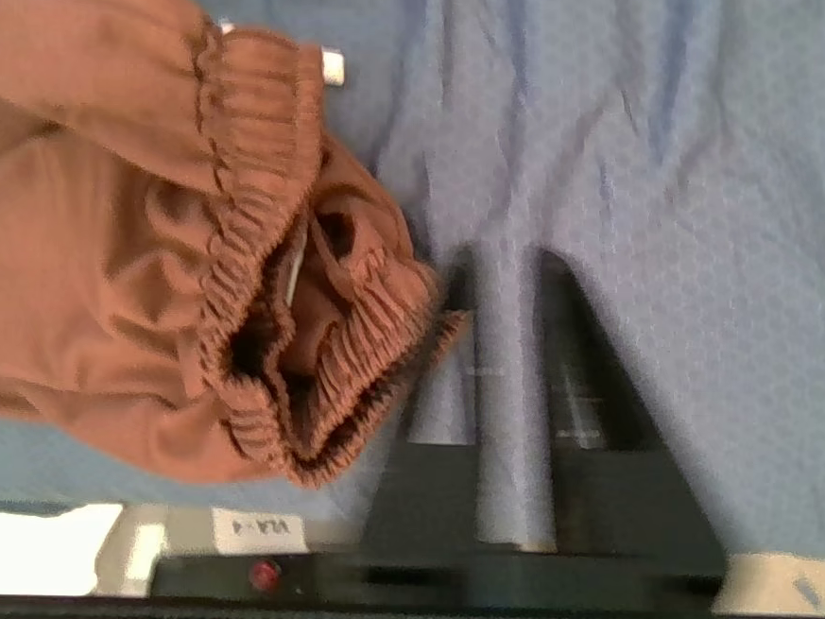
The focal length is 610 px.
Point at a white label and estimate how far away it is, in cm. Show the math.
Position in the image: (250, 532)
Endpoints: (214, 531), (302, 531)
Span in pixels = 302 − 214 = 88 px
Actual span ≈ 10.0 cm
Depth = focal length × actual span ÷ span in pixels = 610 × 10.0 ÷ 88 = 69.3 cm
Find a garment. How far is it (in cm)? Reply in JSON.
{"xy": [137, 280], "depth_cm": 24.3}
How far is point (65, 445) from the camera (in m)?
0.330
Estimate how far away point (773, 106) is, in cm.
24.0
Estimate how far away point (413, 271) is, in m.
0.240
